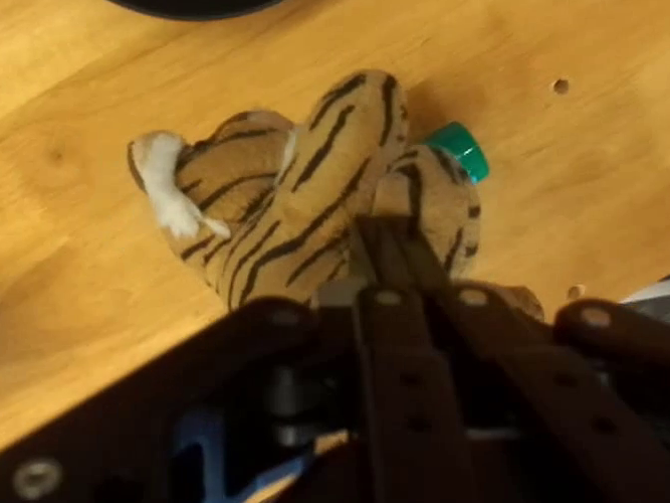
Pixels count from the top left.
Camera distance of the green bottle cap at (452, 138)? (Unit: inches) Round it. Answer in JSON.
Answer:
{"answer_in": 15}
